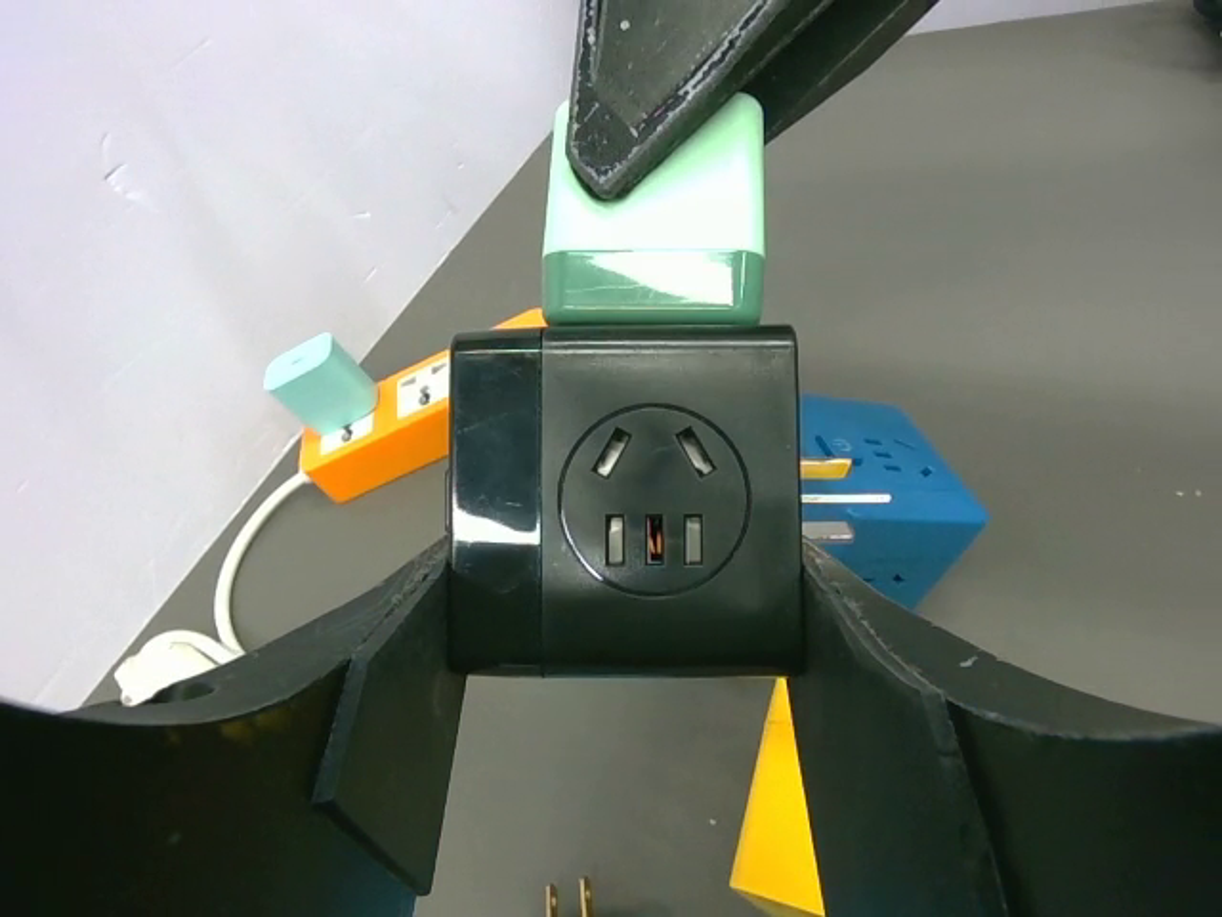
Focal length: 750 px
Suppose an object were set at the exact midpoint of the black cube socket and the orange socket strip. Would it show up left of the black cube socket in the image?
Yes.
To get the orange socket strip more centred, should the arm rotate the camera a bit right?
No.
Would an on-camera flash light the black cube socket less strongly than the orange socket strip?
No.
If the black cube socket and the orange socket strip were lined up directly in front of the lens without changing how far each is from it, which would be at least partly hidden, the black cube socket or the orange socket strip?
The orange socket strip.
